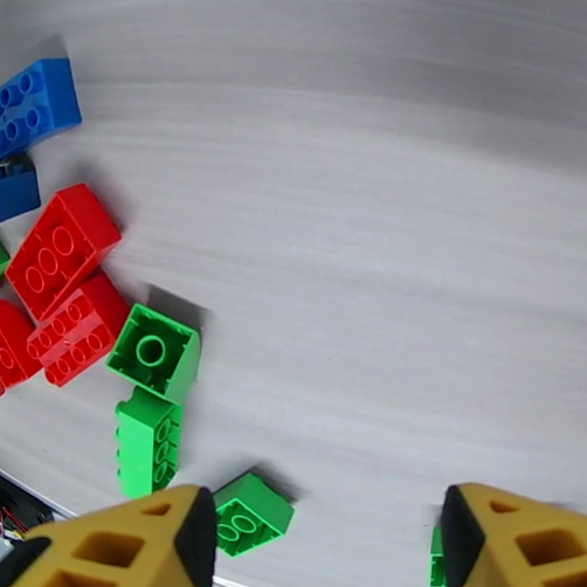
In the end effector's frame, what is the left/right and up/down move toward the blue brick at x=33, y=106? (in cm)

12.8 cm left, then 6.7 cm up

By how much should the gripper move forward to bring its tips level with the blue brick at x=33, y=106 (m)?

around 0.119 m

